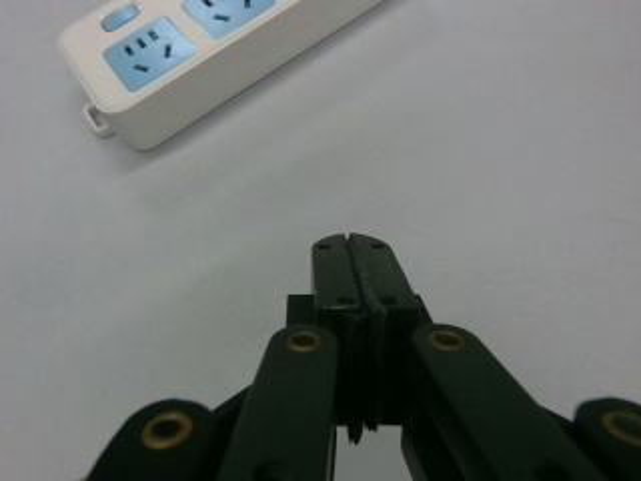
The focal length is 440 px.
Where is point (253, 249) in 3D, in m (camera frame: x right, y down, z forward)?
(-0.027, 0.004, 0.176)

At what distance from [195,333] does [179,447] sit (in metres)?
0.115

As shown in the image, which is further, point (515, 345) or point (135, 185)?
point (135, 185)

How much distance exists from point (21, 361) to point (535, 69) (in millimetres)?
251

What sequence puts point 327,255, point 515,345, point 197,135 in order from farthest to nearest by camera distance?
point 197,135, point 515,345, point 327,255

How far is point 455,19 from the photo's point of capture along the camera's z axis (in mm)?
216

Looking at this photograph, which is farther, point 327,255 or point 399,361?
point 327,255

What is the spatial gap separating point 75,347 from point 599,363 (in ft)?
0.621

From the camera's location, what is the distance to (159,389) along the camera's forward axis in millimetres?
157

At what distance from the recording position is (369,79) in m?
0.206

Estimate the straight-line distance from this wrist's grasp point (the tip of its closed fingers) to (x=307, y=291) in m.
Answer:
0.054

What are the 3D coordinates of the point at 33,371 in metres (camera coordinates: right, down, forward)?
(-0.112, 0.051, 0.165)

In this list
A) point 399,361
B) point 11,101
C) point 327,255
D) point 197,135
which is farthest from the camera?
point 11,101

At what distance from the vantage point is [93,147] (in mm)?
210

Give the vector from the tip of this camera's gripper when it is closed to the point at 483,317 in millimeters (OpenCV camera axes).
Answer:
(50, 20, 40)

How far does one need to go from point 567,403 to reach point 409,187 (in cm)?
9.4

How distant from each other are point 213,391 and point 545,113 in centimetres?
17.6

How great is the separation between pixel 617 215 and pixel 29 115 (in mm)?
279

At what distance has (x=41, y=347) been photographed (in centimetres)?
16.9

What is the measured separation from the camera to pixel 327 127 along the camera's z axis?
0.197m

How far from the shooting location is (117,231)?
0.617ft

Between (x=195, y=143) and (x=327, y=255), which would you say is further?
(x=195, y=143)

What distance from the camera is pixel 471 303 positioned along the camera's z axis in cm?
15.6

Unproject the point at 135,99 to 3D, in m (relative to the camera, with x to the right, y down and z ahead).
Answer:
(-0.078, -0.059, 0.180)

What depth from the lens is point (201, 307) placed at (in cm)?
16.8

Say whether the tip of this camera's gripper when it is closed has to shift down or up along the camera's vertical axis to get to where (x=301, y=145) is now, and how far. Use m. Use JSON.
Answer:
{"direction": "up", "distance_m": 0.050}

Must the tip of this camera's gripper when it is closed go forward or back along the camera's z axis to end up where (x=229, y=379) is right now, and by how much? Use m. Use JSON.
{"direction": "forward", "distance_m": 0.041}
